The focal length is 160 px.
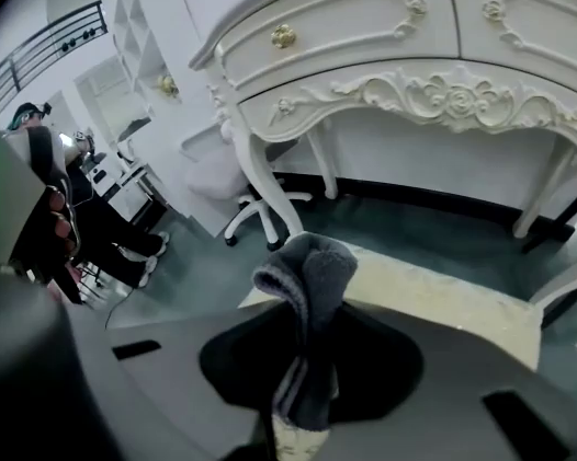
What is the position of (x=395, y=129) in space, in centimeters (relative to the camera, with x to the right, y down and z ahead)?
(39.4, -38.1, 47.6)

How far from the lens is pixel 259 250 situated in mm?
874

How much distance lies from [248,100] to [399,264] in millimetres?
362

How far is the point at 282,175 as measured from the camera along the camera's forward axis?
1.092 meters

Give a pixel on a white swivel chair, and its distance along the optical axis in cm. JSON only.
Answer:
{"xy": [247, 210], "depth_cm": 90.7}

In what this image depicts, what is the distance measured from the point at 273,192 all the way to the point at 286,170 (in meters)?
0.594

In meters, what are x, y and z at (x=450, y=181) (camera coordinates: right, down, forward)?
(0.649, -0.193, 0.462)

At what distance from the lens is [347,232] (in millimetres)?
737

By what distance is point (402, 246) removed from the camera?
0.580m

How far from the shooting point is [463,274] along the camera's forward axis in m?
0.398

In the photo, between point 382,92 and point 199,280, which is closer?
point 382,92

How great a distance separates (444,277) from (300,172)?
96.3 centimetres

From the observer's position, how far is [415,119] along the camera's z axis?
0.485 feet

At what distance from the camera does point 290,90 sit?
0.204m

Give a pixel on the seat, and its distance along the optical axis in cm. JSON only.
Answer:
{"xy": [442, 296], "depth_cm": 11.2}

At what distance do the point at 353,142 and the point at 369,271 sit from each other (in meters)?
0.669

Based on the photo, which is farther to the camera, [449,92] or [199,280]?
[199,280]

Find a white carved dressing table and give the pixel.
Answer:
(420, 42)

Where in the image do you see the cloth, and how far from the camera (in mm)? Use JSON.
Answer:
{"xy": [308, 272], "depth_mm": 96}

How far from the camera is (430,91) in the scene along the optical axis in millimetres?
107

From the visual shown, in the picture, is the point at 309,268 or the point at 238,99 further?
the point at 238,99
